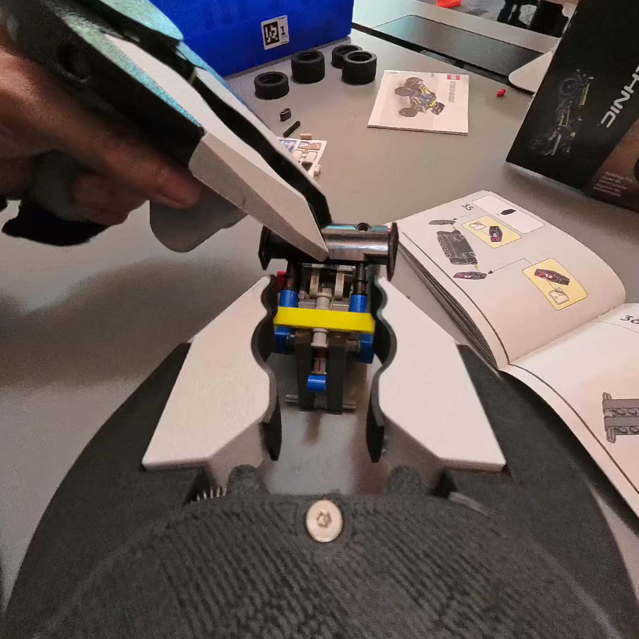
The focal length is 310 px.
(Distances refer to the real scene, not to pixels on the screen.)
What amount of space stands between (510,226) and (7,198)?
30.3 cm

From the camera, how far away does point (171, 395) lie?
77mm

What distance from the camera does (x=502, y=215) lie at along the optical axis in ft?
0.78

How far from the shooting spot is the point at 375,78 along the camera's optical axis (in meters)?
0.38

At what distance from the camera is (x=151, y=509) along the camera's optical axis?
0.186ft

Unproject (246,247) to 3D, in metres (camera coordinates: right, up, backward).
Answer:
(-0.058, 0.059, -0.245)

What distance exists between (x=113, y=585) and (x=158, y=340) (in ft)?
0.59

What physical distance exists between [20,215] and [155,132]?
10.5 centimetres

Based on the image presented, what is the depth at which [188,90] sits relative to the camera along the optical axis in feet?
0.37

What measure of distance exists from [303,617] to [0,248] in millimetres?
352

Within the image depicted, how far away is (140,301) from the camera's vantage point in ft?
0.73

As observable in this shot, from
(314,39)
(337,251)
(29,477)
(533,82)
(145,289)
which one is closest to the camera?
(337,251)

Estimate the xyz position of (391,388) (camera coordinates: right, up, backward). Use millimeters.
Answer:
(18, -17, -78)

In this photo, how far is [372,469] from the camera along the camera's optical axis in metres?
0.16

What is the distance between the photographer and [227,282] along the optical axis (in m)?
0.23

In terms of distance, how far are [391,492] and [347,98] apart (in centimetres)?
42.9

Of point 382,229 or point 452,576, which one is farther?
point 382,229

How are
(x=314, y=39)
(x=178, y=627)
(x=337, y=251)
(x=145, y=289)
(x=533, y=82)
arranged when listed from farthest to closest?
(x=314, y=39) → (x=533, y=82) → (x=145, y=289) → (x=337, y=251) → (x=178, y=627)

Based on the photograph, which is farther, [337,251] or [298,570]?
[337,251]

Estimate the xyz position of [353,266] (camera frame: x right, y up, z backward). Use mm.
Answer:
(16, 26, -145)

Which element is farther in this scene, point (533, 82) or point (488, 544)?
point (533, 82)

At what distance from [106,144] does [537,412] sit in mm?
233

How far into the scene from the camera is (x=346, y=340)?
5.41 inches
